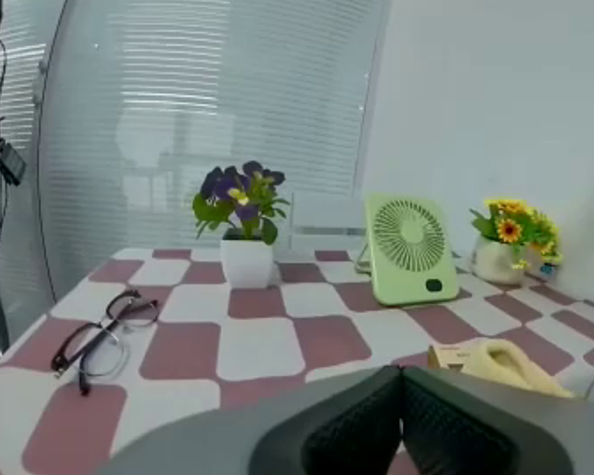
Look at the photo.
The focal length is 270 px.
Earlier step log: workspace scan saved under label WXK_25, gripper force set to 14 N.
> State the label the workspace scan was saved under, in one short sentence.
The workspace scan was saved under the label WXK_25.
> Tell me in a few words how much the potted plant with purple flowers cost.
Can't tell from the photo.
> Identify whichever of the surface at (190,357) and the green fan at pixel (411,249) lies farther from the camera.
The green fan at pixel (411,249).
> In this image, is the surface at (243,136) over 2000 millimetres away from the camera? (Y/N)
N.
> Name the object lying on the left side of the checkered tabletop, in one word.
Glasses
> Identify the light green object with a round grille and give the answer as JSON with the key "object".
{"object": "fan"}
